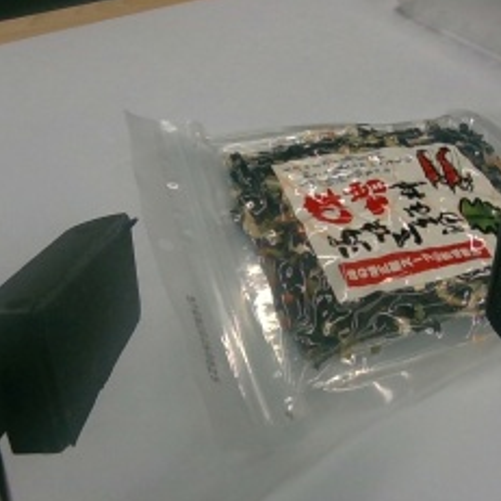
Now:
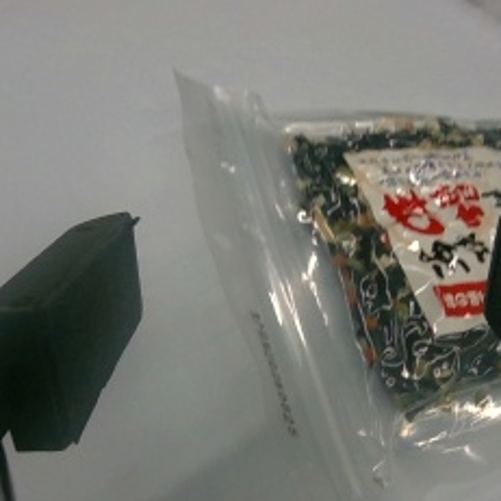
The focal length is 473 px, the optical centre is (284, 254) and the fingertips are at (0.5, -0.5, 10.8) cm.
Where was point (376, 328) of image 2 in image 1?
[291, 301]
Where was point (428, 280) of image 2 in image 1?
[335, 260]
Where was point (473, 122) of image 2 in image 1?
[390, 125]
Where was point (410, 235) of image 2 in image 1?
[323, 225]
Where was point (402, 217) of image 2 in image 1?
[317, 212]
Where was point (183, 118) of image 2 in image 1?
[132, 150]
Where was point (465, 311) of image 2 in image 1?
[365, 282]
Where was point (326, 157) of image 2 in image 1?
[256, 169]
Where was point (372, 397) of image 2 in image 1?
[286, 353]
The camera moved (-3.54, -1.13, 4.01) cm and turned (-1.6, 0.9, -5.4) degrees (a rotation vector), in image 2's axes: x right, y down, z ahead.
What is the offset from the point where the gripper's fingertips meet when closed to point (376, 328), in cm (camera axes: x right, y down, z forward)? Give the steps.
In image 1: (291, 301)
Lens distortion: small
Without the rotation = (291, 301) rotated by (1.6, -0.9, 5.4) degrees = (280, 288)
Parallax in x = 280 - 376 = -96 px
Pixels from centre = 280 - 284 = -4 px
Depth = (focal length * move right - pixels from centre * move ahead) / parallax = (473 * (-3.54) - (-4) * 4.01) / (-96) = (-1674.42 - (-16.04)) / (-96) = -1658.38 / (-96) = 17.3 cm
Right of the camera = (x - centre x) * depth / focal length = (376 - 284) * 17.3 / 473 = 3.4 cm
Down from the camera = (y - centre y) * depth / focal length = (328 - 254) * 17.3 / 473 = 2.7 cm
Offset = (right, down, depth) - fingertips = (3.4, 2.7, 17.3) - (0.5, -0.5, 10.8) = (2.9, 3.2, 6.5) cm
If I closed now, would that point be between the fingertips? no
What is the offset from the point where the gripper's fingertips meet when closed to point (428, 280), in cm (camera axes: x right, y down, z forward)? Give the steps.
In image 1: (335, 260)
Lens distortion: small
Without the rotation = (335, 260) rotated by (1.6, -0.9, 5.4) degrees = (327, 251)
Parallax in x = 327 - 428 = -101 px
Pixels from centre = 327 - 284 = 43 px
Depth = (focal length * move right - pixels from centre * move ahead) / parallax = (473 * (-3.54) - 43 * 4.01) / (-101) = (-1674.42 - 172.43) / (-101) = -1846.85 / (-101) = 18.3 cm
Right of the camera = (x - centre x) * depth / focal length = (428 - 284) * 18.3 / 473 = 5.6 cm
Down from the camera = (y - centre y) * depth / focal length = (280 - 254) * 18.3 / 473 = 1.0 cm
Offset = (right, down, depth) - fingertips = (5.6, 1.0, 18.3) - (0.5, -0.5, 10.8) = (5.1, 1.5, 7.5) cm
If I closed now, would that point be between the fingertips? no
